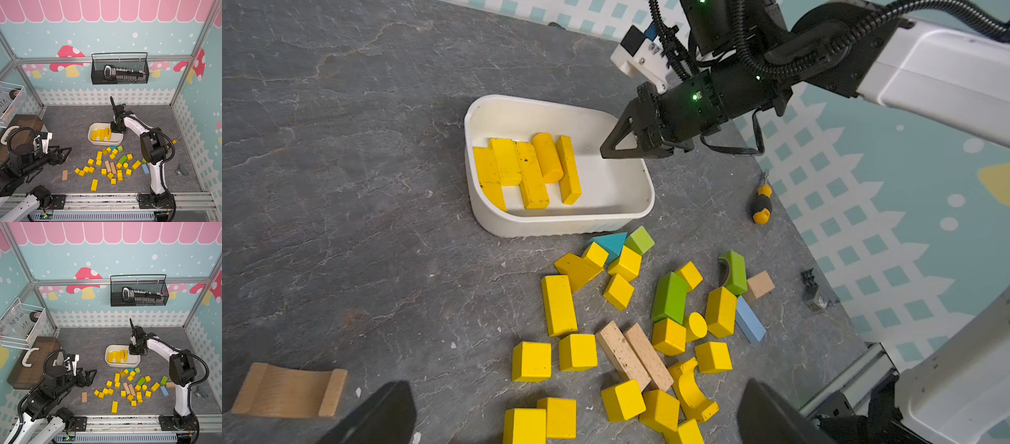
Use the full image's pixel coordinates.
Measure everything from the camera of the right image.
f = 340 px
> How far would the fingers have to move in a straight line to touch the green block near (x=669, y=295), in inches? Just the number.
15
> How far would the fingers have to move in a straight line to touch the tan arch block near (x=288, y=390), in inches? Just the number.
11
